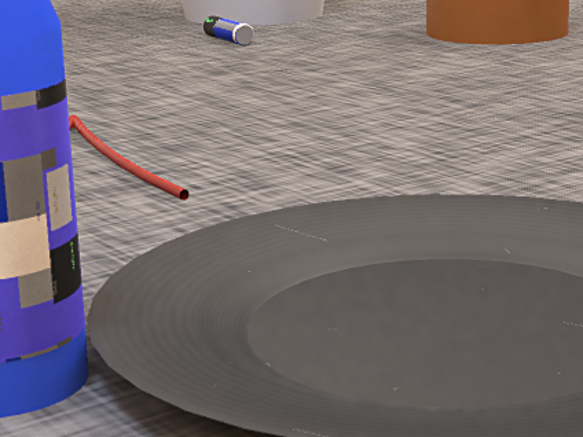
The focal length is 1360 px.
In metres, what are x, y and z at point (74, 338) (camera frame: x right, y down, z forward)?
(-0.057, 0.032, 0.366)

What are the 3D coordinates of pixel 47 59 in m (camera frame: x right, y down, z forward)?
(-0.061, -0.040, 0.343)

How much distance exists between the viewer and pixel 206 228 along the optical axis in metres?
0.461

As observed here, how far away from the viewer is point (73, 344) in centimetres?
36.6

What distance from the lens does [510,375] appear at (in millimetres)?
358

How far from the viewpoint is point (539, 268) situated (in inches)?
17.30

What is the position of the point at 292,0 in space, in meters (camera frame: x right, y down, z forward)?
(0.000, -0.158, 0.986)

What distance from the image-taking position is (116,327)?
0.377 metres

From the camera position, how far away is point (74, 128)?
67.8 centimetres

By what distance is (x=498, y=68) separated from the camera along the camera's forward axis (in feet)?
2.624

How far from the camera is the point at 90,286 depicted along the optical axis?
1.481 feet

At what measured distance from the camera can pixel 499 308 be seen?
1.332 ft
